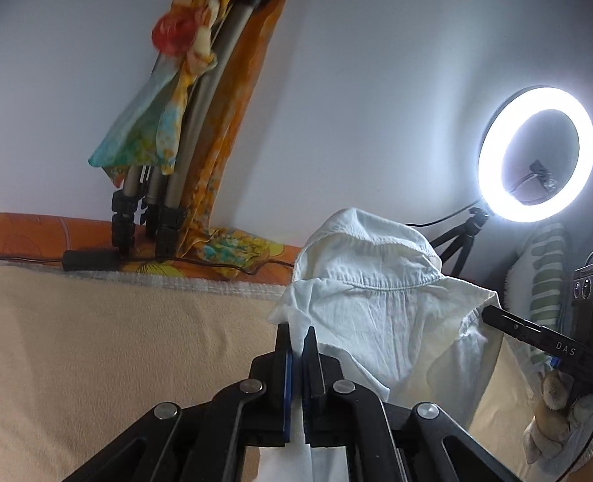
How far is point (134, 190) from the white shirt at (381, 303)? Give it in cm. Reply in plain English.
22.2 cm
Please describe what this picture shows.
A black two-fingered gripper is positioned at a white garment on a beige cloth surface, with a lit lamp, folded tripod legs and colourful patterned fabric in the background.
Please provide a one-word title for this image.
Garment
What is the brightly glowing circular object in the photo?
A ring light
